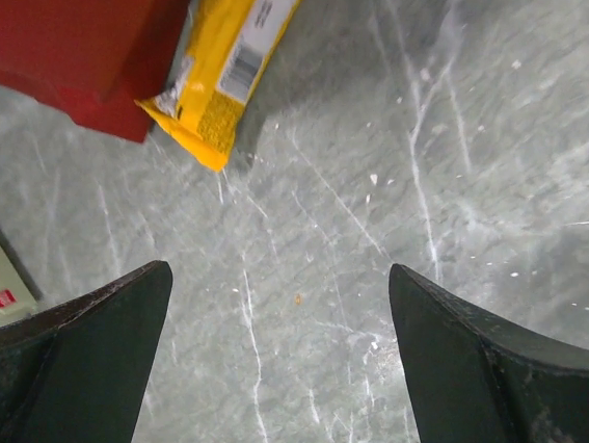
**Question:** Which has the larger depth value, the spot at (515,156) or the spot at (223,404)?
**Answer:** The spot at (223,404)

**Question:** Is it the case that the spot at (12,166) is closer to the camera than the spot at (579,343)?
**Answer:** No

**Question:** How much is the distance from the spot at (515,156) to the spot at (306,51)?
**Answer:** Approximately 140 mm

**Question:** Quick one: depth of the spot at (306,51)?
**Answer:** Approximately 254 mm

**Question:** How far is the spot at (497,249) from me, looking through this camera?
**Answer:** Approximately 244 mm

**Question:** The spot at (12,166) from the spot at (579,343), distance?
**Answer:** Approximately 427 mm

